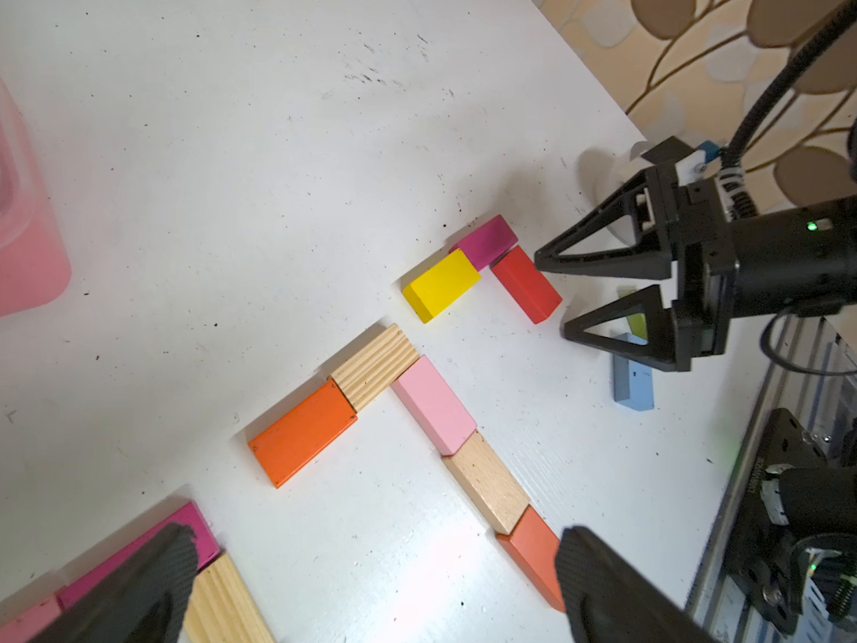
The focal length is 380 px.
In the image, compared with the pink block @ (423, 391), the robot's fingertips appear lower.
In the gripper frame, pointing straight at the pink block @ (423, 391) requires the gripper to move down.
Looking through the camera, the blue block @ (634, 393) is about 32.2 cm away.
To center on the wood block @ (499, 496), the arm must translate right.
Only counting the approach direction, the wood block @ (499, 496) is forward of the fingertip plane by 11.4 cm.
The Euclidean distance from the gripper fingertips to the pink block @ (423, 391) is 16.3 cm.
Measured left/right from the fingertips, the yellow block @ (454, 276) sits 5.8 cm to the right.
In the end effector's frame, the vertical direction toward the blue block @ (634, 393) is down.
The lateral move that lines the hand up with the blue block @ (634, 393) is 21.8 cm to the right.
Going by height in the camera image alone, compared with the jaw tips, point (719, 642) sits lower.
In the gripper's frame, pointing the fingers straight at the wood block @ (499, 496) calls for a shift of 7.9 cm to the right and 11.7 cm down.
